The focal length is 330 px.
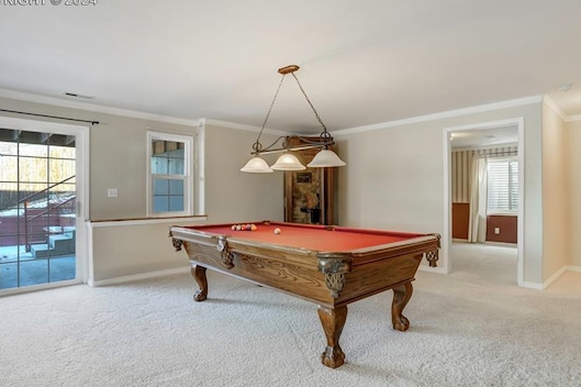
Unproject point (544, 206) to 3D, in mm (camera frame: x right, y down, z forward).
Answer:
(3025, 151, 3777)

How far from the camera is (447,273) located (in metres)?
4.60

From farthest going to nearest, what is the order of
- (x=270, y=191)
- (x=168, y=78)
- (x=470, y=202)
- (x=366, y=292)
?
(x=470, y=202) → (x=270, y=191) → (x=168, y=78) → (x=366, y=292)

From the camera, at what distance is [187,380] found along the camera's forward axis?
2067 millimetres

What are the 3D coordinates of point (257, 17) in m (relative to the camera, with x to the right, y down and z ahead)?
(-0.21, -1.13, 2.21)

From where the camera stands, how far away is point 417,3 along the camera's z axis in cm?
200

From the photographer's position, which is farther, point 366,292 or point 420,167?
point 420,167

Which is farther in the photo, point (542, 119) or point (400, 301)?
point (542, 119)

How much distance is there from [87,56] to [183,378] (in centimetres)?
265

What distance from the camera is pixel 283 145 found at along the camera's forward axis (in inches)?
227

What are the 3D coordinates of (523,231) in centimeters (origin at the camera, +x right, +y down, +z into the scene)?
(285, 46, 389)

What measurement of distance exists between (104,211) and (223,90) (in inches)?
91.9

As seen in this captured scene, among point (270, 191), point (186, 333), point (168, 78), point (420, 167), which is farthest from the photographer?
point (270, 191)

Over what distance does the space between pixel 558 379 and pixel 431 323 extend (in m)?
1.01

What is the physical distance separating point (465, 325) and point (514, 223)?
5.55 metres

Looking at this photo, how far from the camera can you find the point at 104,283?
434 cm

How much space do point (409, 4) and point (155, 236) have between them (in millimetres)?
4171

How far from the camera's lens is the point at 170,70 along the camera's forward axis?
10.7ft

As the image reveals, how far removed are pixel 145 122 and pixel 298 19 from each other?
3458 millimetres

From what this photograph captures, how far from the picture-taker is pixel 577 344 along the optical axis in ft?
7.63

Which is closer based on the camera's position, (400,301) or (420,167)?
(400,301)

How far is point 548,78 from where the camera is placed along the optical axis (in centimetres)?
318

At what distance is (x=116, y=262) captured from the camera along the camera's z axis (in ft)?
14.7
